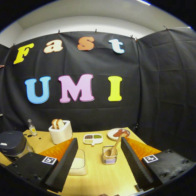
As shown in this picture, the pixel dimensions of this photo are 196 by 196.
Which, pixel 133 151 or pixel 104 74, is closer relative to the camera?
pixel 133 151

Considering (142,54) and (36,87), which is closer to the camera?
(36,87)

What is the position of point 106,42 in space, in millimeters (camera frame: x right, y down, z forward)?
(116, -835, 932)

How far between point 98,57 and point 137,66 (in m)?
0.54

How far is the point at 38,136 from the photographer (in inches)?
24.78

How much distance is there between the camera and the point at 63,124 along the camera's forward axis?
24.88 inches

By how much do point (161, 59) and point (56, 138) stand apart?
1352 mm

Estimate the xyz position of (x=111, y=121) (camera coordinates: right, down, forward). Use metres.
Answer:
(0.150, 0.300, 0.957)

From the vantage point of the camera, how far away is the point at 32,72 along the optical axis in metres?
0.73

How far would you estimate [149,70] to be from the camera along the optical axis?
0.90m

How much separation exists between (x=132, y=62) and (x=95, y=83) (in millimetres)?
600

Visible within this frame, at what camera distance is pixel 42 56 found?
0.76 meters

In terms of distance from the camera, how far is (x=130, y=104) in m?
1.00

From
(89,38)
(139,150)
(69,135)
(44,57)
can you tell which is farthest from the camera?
(89,38)

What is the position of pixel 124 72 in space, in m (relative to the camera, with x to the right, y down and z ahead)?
(0.310, -0.350, 0.976)

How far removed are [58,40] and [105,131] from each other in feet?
4.37

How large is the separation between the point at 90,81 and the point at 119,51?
1.975 feet

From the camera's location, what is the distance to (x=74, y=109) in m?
0.88

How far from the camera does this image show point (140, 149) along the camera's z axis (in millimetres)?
85

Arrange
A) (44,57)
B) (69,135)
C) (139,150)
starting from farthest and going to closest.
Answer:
1. (44,57)
2. (69,135)
3. (139,150)

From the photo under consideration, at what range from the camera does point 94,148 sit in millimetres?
529

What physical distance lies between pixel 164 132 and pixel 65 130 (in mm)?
1003
